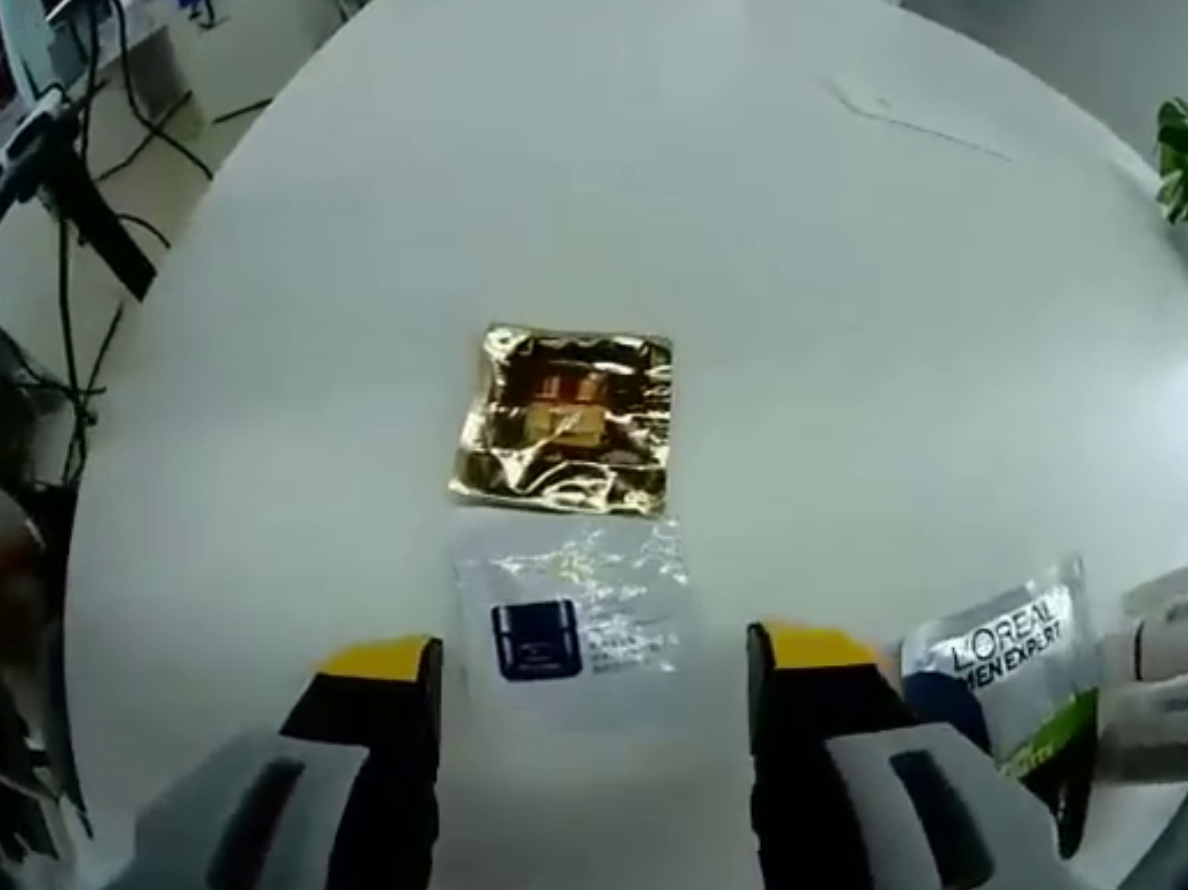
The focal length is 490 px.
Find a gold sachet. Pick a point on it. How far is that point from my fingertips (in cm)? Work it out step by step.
Where the fingertips would meet: pixel (587, 595), depth ≈ 12.4 cm
Gold sachet: pixel (569, 417), depth ≈ 15.3 cm
Forward = object depth - fingertip depth = 15.3 - 12.4 = 2.9 cm
Right of the fingertips ≈ -0.6 cm
Down from the fingertips ≈ -4.7 cm
Total distance = sqrt(forward^2 + right^2 + down^2) = sqrt(2.9^2 + (-0.6)^2 + (-4.7)^2) = 5.6 cm
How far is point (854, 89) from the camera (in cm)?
28.3
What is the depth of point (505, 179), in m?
0.208
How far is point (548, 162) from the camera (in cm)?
21.4
